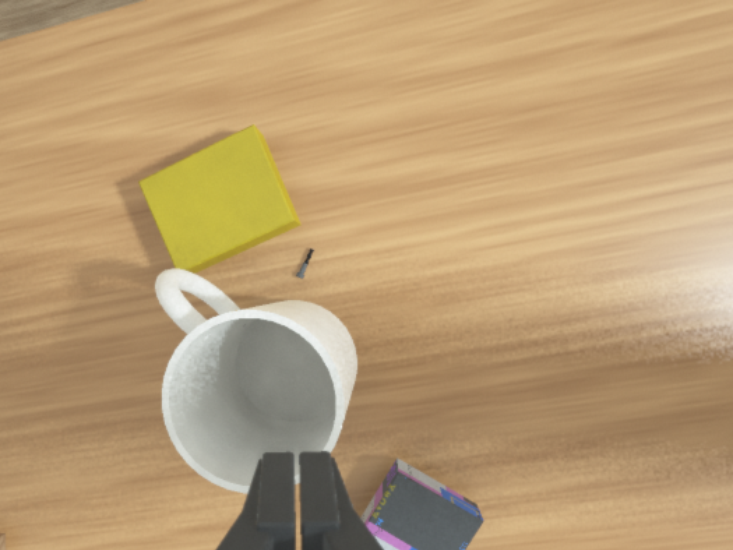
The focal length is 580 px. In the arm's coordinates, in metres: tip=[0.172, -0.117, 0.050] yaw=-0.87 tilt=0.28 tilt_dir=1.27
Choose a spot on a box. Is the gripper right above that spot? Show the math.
Box: pixel (412, 538)
Spot straight below the gripper: (340, 385)
Gap right in the picture ≈ 0.030 m
Gap up in the picture ≈ -0.097 m
Picture right, in the arm's axes = (cos(yaw), sin(yaw)) = (cos(-0.87), sin(-0.87)) = (0.645, -0.764)
Picture up, in the arm's axes = (-sin(yaw), cos(yaw)) = (0.764, 0.645)
Move = gap right · picture right + gap up · picture up = 0.030 · (0.645, -0.764) + (-0.097) · (0.764, 0.645) = (-0.055, -0.085) m
Target = tip + move = (0.172, -0.117) + (-0.055, -0.085) = (0.117, -0.202) m
Distance to move = √((-0.055)² + (-0.085)²) = 0.101 m
Lined up (within 0.02 m)? 0.101 ≥ 0.02, so no
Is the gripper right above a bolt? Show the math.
Bolt: pixel (305, 265)
Spot straight below the gripper: (340, 385)
Gap right in the picture ≈ -0.026 m
Gap up in the picture ≈ 0.048 m
Picture right, in the arm's axes = (cos(yaw), sin(yaw)) = (cos(-0.87), sin(-0.87)) = (0.645, -0.764)
Picture up, in the arm's axes = (-sin(yaw), cos(yaw)) = (0.764, 0.645)
Move = gap right · picture right + gap up · picture up = -0.026 · (0.645, -0.764) + 0.048 · (0.764, 0.645) = (0.020, 0.051) m
Target = tip + move = (0.172, -0.117) + (0.020, 0.051) = (0.192, -0.066) m
Distance to move = √(0.020² + 0.051²) = 0.055 m
Lined up (within 0.02 m)? 0.055 ≥ 0.02, so no
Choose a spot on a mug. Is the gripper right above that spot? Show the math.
Mug: pixel (252, 380)
Spot straight below the gripper: (340, 385)
Gap right in the picture ≈ -0.059 m
Gap up in the picture ≈ -0.017 m
Picture right, in the arm's axes = (cos(yaw), sin(yaw)) = (cos(-0.87), sin(-0.87)) = (0.645, -0.764)
Picture up, in the arm's axes = (-sin(yaw), cos(yaw)) = (0.764, 0.645)
Move = gap right · picture right + gap up · picture up = -0.059 · (0.645, -0.764) + (-0.017) · (0.764, 0.645) = (-0.051, 0.034) m
Target = tip + move = (0.172, -0.117) + (-0.051, 0.034) = (0.121, -0.083) m
Distance to move = √((-0.051)² + 0.034²) = 0.061 m
Lined up (within 0.02 m)? 0.061 ≥ 0.02, so no
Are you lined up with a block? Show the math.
Block: pixel (219, 201)
Spot straight below the gripper: (340, 385)
Gap right in the picture ≈ -0.068 m
Gap up in the picture ≈ 0.082 m
Picture right, in the arm's axes = (cos(yaw), sin(yaw)) = (cos(-0.87), sin(-0.87)) = (0.645, -0.764)
Picture up, in the arm's axes = (-sin(yaw), cos(yaw)) = (0.764, 0.645)
Move = gap right · picture right + gap up · picture up = -0.068 · (0.645, -0.764) + 0.082 · (0.764, 0.645) = (0.019, 0.105) m
Target = tip + move = (0.172, -0.117) + (0.019, 0.105) = (0.191, -0.012) m
Distance to move = √(0.019² + 0.105²) = 0.107 m
Lined up (within 0.02 m)? 0.107 ≥ 0.02, so no
